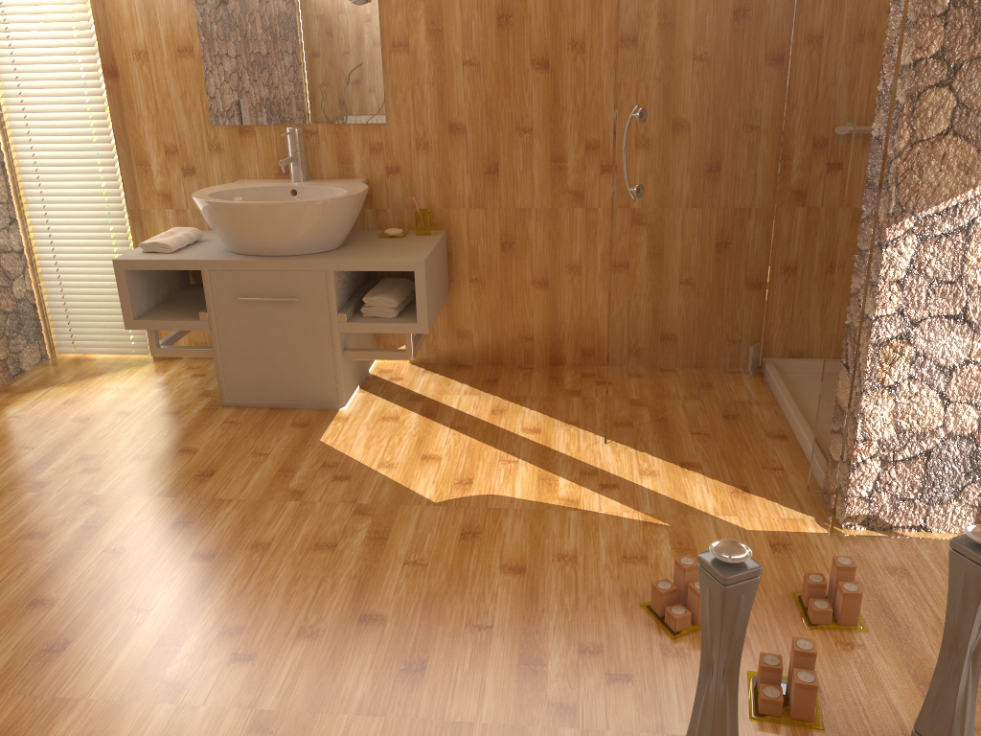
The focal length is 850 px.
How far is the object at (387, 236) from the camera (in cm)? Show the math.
Edges: (378, 235), (408, 233)
Actual size ≈ 11.8 cm
Size in the image = sqrt((408 - 378)^2 + (235 - 233)^2) = 30 px
Depth = focal length * actual size / size in the image = 850 * 11.8 / 30 = 334.3 cm
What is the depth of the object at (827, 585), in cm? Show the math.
Edges: (835, 555), (835, 628)
Actual size ≈ 17.2 cm
Size in the image = 628 - 555 = 73 px
Depth = focal length * actual size / size in the image = 850 * 17.2 / 73 = 200.3 cm
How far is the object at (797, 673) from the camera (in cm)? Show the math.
Edges: (793, 637), (793, 723)
Actual size ≈ 17.3 cm
Size in the image = 723 - 637 = 86 px
Depth = focal length * actual size / size in the image = 850 * 17.3 / 86 = 171.0 cm
